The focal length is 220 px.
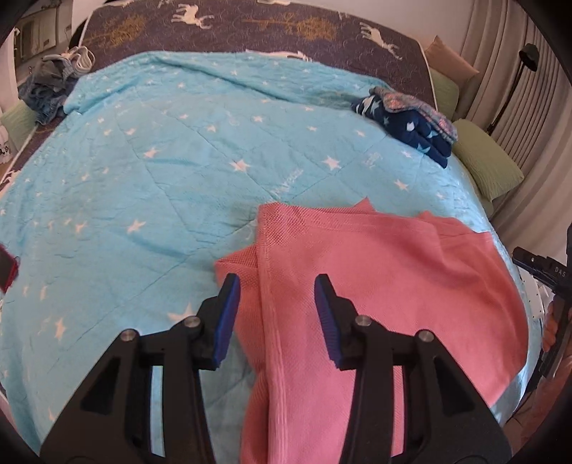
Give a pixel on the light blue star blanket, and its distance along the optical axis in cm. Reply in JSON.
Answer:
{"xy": [142, 178], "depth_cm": 21.2}

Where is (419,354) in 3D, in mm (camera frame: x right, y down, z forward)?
(51, 46, 56)

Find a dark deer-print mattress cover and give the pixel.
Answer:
[250, 28]

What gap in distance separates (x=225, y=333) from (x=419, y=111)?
50.0 cm

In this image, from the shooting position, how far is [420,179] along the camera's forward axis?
0.307m

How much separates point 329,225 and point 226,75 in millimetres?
629

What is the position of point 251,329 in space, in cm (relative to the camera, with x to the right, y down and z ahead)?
(-1.6, 6.3, 12.6)

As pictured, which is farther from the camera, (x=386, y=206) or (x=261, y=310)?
(x=386, y=206)

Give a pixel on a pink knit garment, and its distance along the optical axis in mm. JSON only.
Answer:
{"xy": [375, 285], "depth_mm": 154}

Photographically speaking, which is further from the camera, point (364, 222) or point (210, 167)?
point (210, 167)

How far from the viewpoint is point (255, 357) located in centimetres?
11.7

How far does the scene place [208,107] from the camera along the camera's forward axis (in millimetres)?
343

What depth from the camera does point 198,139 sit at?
0.267 metres

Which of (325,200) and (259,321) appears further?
(325,200)

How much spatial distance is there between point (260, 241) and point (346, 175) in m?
0.160

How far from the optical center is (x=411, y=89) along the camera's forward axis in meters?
0.742

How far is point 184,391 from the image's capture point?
45 millimetres

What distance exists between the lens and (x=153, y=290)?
0.456ft

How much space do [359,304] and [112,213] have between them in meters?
0.239

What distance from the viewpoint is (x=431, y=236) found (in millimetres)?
180
